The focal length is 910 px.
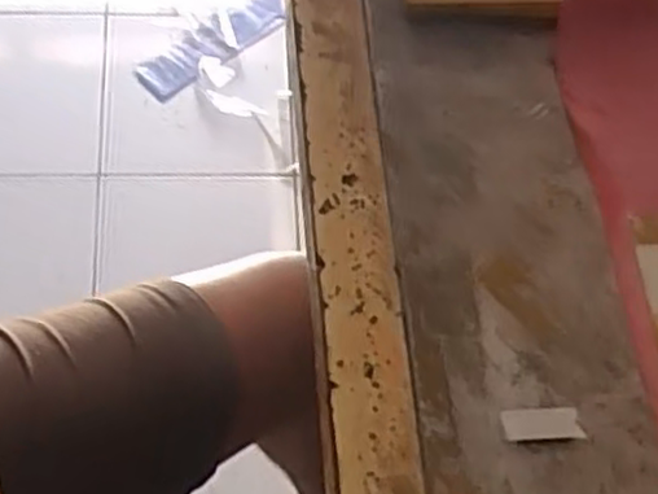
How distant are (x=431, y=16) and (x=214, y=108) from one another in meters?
1.066

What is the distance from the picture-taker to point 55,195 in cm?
143.8

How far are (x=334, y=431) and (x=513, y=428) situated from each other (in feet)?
0.238

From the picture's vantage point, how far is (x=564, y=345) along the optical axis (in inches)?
15.58

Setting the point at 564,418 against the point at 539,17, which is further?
the point at 539,17

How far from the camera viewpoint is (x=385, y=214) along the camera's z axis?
41.3cm

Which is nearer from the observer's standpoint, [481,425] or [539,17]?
[481,425]

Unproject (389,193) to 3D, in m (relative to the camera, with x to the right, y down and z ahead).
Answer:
(0.028, -0.024, 0.418)

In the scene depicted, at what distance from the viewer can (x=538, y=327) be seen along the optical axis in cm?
39.8

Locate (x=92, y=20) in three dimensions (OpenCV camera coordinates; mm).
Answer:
(-405, -389, 1536)

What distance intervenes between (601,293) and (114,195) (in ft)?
3.712

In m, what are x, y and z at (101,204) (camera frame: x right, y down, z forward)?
(-0.364, -0.069, 1.441)

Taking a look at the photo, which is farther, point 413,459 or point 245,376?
point 245,376

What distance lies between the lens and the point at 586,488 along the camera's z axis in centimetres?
37.1

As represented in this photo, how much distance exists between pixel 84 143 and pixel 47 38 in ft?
0.756

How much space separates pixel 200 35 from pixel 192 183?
291 millimetres

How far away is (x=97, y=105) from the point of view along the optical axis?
1.475 metres

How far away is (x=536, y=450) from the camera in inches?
14.70

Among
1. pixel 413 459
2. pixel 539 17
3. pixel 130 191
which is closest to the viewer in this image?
pixel 413 459

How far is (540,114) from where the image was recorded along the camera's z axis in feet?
1.443

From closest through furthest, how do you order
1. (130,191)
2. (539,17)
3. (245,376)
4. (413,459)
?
1. (413,459)
2. (539,17)
3. (245,376)
4. (130,191)

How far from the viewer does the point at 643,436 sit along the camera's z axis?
38.5 centimetres

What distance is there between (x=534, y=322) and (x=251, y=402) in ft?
1.917
